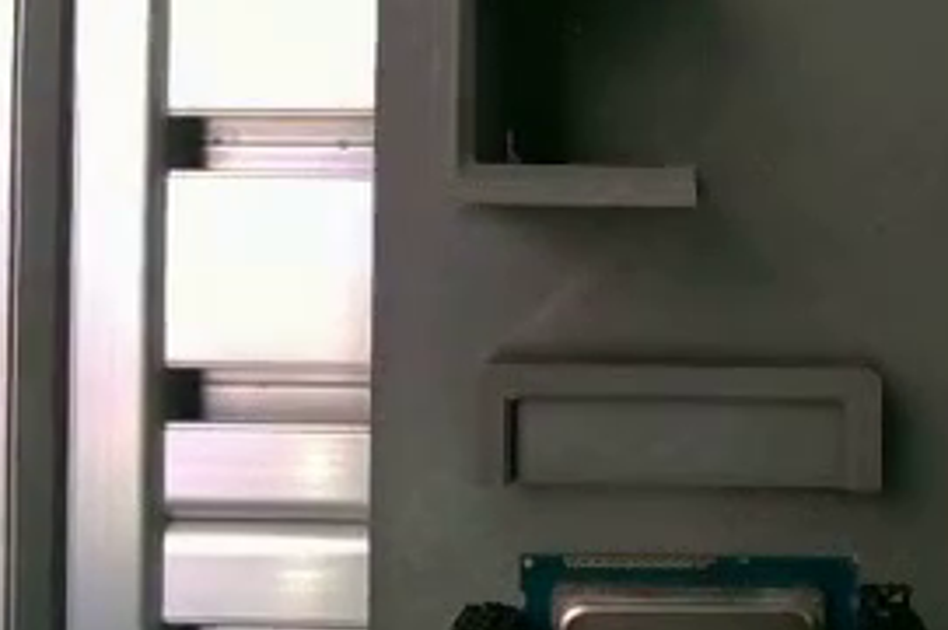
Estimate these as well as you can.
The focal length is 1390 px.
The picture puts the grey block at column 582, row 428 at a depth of 201 mm.
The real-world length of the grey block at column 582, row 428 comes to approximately 57 mm.
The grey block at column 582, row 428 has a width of 17 mm.
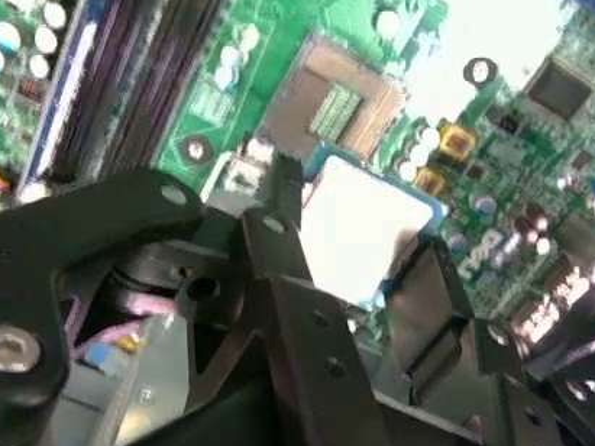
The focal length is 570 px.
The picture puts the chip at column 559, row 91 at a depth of 205 mm.
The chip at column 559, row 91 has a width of 15 mm.
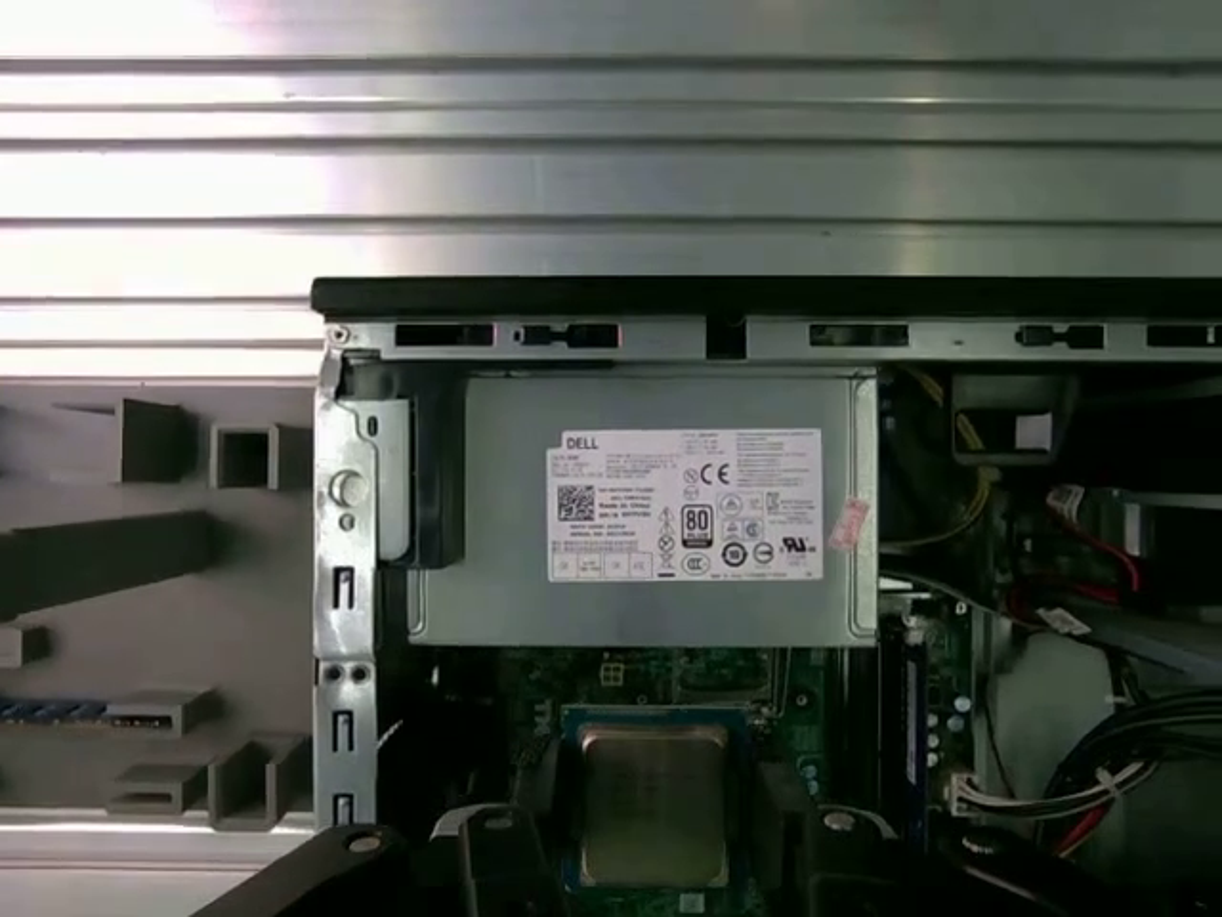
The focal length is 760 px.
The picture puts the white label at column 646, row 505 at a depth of 214 mm.
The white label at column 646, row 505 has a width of 42 mm.
